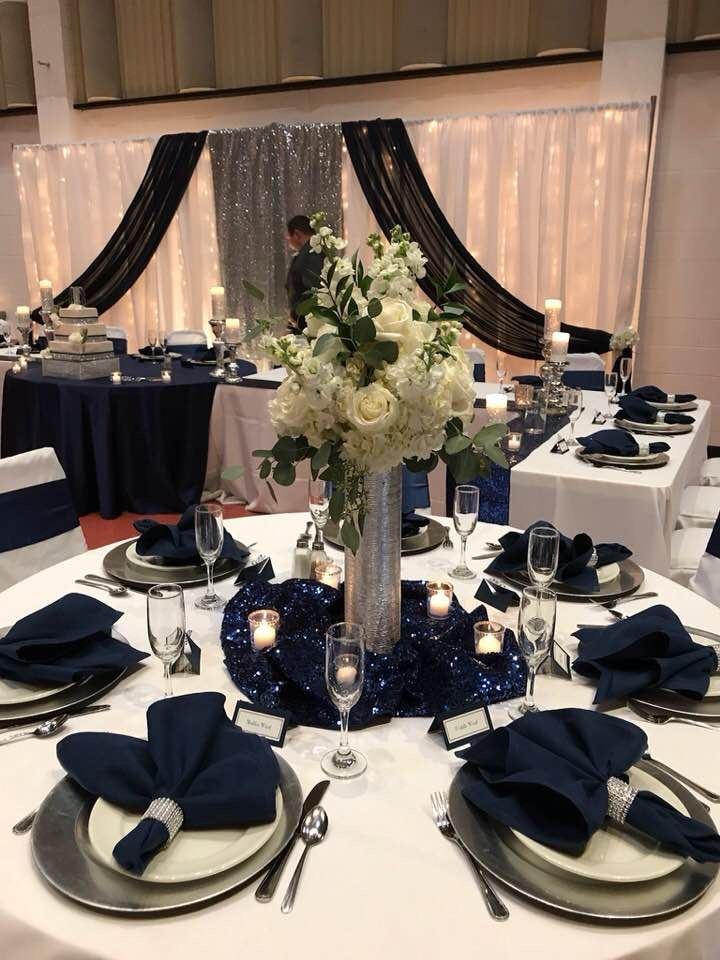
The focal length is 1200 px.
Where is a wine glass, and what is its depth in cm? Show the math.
Position in the image: (345, 693)
Endpoints: (343, 779), (345, 623)
Span in pixels = √((345 - 343)² + (779 - 623)²) = 156 px
Real span ≈ 21.9 cm
Distance = focal length × real span / span in pixels = 1200 × 21.9 / 156 = 168.5 cm
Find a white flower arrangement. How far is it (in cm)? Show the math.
Position in the image: (375, 378)
Endpoints: (354, 549), (375, 237)
Span in pixels = √((375 - 354)² + (549 - 237)²) = 313 px
Real span ≈ 47.6 cm
Distance = focal length × real span / span in pixels = 1200 × 47.6 / 313 = 182.5 cm
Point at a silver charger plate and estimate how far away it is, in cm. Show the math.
Position in the image: (126, 891)
Endpoints: (34, 859), (284, 847)
Span in pixels = √((284 - 34)² + (859 - 847)²) = 250 px
Real span ≈ 31.3 cm
Distance = focal length × real span / span in pixels = 1200 × 31.3 / 250 = 150.2 cm
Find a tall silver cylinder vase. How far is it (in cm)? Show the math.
Position in the image: (377, 564)
Endpoints: (373, 652), (385, 472)
Span in pixels = √((385 - 373)² + (652 - 472)²) = 180 px
Real span ≈ 29.8 cm
Distance = focal length × real span / span in pixels = 1200 × 29.8 / 180 = 198.7 cm
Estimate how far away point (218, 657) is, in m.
2.03
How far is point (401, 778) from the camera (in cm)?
170.4
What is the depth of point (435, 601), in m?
2.16
